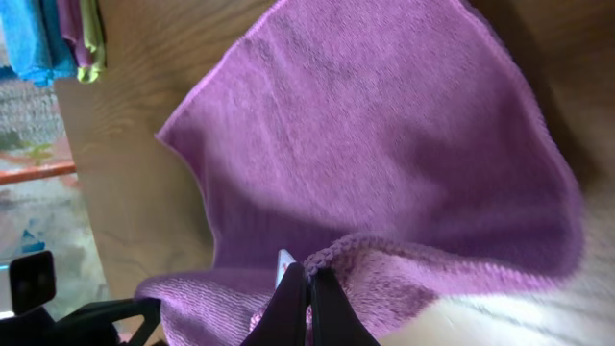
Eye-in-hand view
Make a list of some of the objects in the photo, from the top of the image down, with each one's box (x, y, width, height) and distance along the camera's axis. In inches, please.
1. blue towel: [0, 0, 77, 86]; 15.6 in
2. green towel: [77, 0, 29, 84]; 16.8 in

